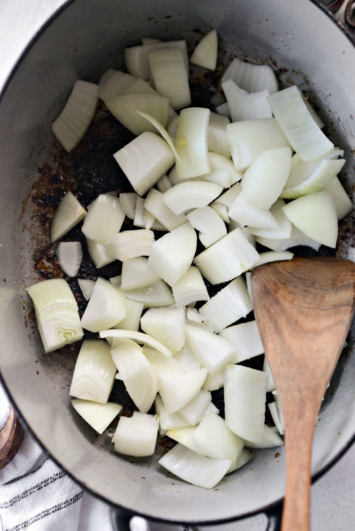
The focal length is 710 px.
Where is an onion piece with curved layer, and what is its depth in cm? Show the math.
Pixel: (56, 313)
Opposite edges: (46, 280), (64, 345)
Apparent span = sqrt((64 - 46)^2 + (345 - 280)^2) = 67 px
Real span: about 4.0 cm
Depth = focal length * real span / apparent span = 710 * 4.0 / 67 = 42.4 cm
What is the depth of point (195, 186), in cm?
42.1
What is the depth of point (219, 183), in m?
0.425
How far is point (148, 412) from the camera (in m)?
0.438
